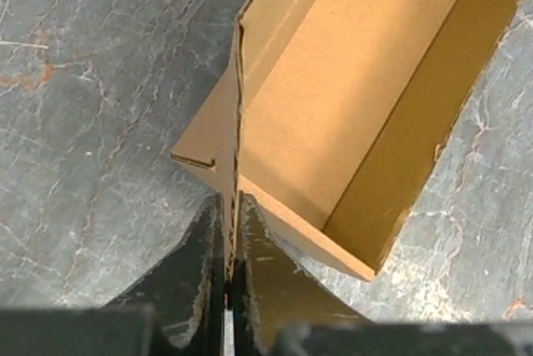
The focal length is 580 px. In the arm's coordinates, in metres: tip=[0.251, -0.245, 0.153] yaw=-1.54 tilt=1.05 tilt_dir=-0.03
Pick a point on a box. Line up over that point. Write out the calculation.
Box: pixel (374, 22)
Where the gripper would land: (201, 223)
Gap right in the image ≈ 0.088 m
Gap up in the image ≈ 0.101 m
Image right, in the arm's axes = (cos(yaw), sin(yaw)) = (cos(-1.54), sin(-1.54)) = (0.031, -1.000)
Image up, in the arm's axes = (-sin(yaw), cos(yaw)) = (1.000, 0.031)
Move = gap right * image right + gap up * image up = 0.088 * (0.031, -1.000) + 0.101 * (1.000, 0.031) = (0.104, -0.085) m
New position = tip + move = (0.251, -0.245) + (0.104, -0.085) = (0.355, -0.330) m
Length of the move = sqrt(0.104^2 + (-0.085)^2) = 0.134 m
Lined up already (within 0.02 m)? 0.134 >= 0.02, so no
